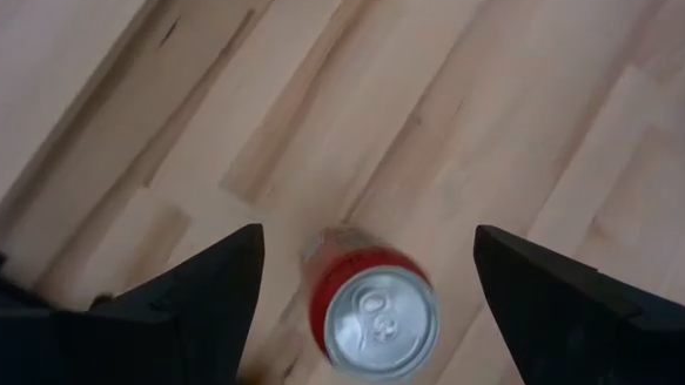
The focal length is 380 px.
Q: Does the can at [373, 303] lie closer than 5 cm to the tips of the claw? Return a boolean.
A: False
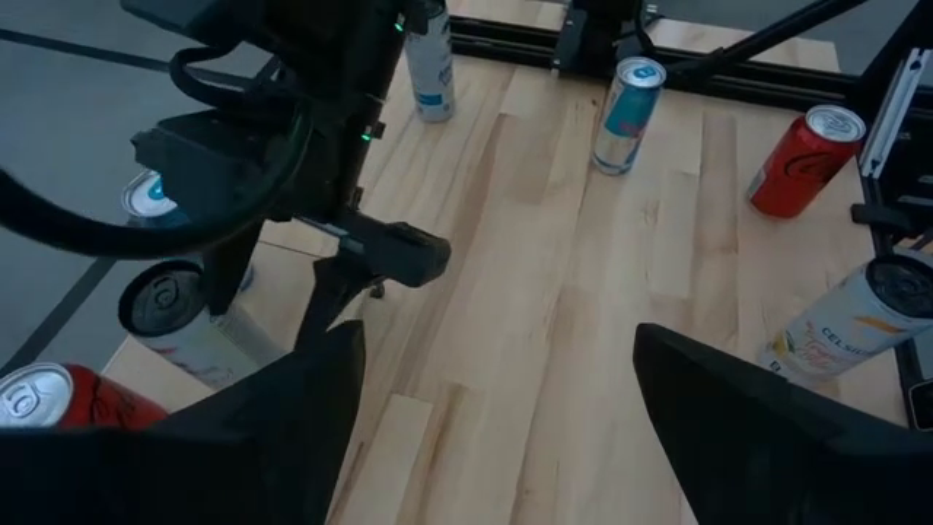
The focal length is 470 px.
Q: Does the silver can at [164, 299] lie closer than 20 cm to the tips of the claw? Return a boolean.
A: False
